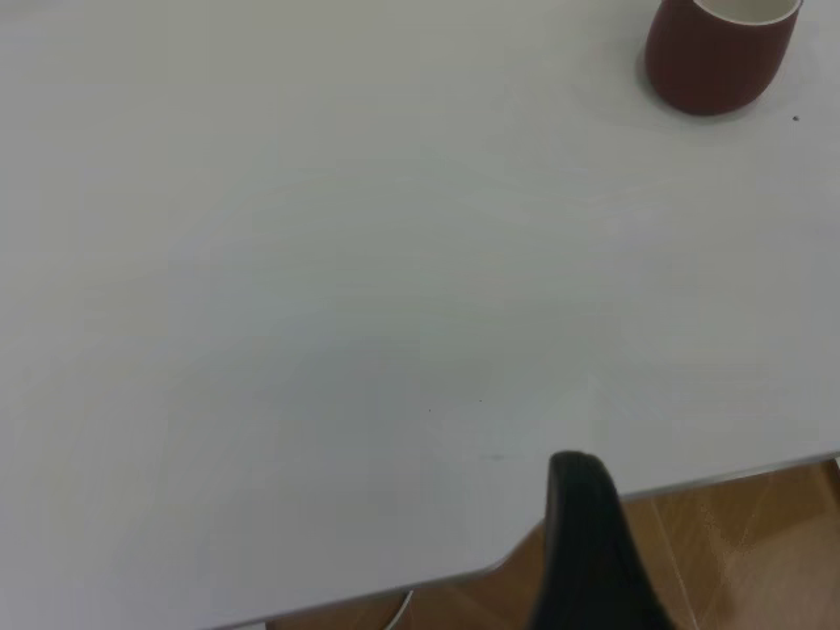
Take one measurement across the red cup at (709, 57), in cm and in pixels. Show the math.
Real size ≈ 9.4 cm
Edges: (646, 57), (782, 57)
Size in pixels = 782 − 646 = 136 px
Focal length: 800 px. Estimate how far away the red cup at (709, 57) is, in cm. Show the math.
Distance = focal length × real size ÷ size in pixels = 800 × 9.4 ÷ 136 = 55.3 cm
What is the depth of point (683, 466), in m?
0.48
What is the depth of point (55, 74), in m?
0.61
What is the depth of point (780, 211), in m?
0.56
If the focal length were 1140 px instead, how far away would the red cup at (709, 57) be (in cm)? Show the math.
Distance = focal length × real size ÷ size in pixels = 1140 × 9.4 ÷ 136 = 78.8 cm
